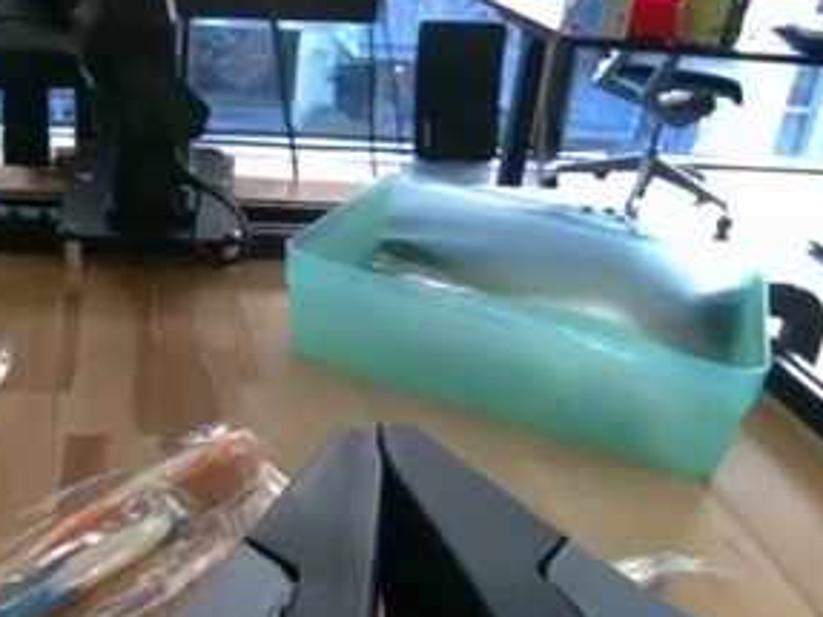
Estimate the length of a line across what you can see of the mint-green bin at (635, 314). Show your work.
Real size ~ 25.4 cm
Opposite edges: (294, 243), (765, 378)
Size in pixels = sqrt((765 - 294)**2 + (378 - 243)**2) = 490 px
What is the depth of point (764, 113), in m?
3.79
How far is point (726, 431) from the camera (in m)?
0.45
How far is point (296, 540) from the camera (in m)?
0.07
